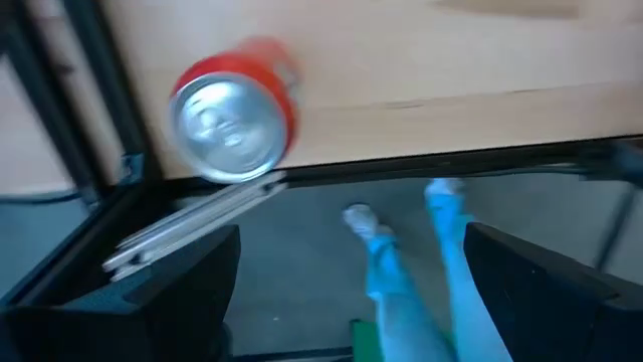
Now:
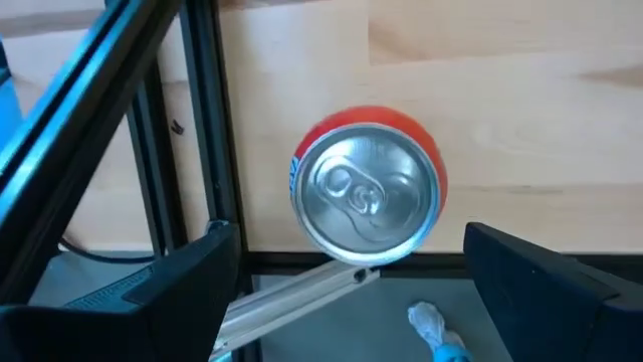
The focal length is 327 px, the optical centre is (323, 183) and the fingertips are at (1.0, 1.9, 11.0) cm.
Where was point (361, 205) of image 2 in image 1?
[226, 138]
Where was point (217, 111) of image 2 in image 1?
[104, 48]
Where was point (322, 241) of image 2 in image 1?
[204, 169]
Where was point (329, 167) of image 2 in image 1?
[196, 111]
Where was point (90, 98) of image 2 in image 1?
out of view
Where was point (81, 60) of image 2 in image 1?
out of view
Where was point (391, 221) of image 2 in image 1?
[253, 148]
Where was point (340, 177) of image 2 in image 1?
[207, 118]
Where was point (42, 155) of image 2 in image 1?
out of view
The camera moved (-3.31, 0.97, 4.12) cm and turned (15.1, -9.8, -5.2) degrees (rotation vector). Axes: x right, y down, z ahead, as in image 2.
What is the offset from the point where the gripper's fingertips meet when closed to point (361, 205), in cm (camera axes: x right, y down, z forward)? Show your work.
Match in image 1: (226, 138)
Lens distortion: small
With the camera's turn undone = (226, 138) rotated by (-15.1, 9.8, 5.2) degrees = (285, 219)
Shift in x = 285 − 361 = -76 px
Pixels from centre = 285 − 323 = -38 px
Depth = (focal length × move right − pixels from centre × move ahead) ÷ shift = (327 × (-3.31) − (-38) × 4.12) ÷ (-76) = (-1082.37 − (-156.56)) ÷ (-76) = -925.81 ÷ (-76) = 12.2 cm
Right of the camera = (x − centre x) × depth ÷ focal length = (361 − 323) × 12.2 ÷ 327 = 1.4 cm
Down from the camera = (y − centre y) × depth ÷ focal length = (205 − 183) × 12.2 ÷ 327 = 0.8 cm
From the fingertips = (right, down, depth) − fingertips = (1.4, 0.8, 12.2) − (1.0, 1.9, 11.0) = (0.4, -1.1, 1.2) cm
Between the fingers? maybe
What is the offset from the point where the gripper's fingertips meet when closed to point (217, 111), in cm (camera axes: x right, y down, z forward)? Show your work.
Match in image 1: (104, 48)
Lens distortion: small
With the camera's turn undone = (104, 48) rotated by (-15.1, 9.8, 5.2) degrees = (196, 134)
Shift in y = 134 − 111 = 23 px
Pixels from centre = 134 − 183 = -49 px
Depth = (focal length × move down − pixels from centre × move ahead) ÷ shift = (327 × 0.97 − (-49) × 4.12) ÷ 23 = (317.19 − (-201.88)) ÷ 23 = 519.07 ÷ 23 = 22.6 cm
Right of the camera = (x − centre x) × depth ÷ focal length = (217 − 323) × 22.6 ÷ 327 = -7.3 cm
Down from the camera = (y − centre y) × depth ÷ focal length = (111 − 183) × 22.6 ÷ 327 = -5.0 cm
From the fingertips = (right, down, depth) − fingertips = (-7.3, -5.0, 22.6) − (1.0, 1.9, 11.0) = (-8.3, -6.9, 11.6) cm
Between the fingers? no
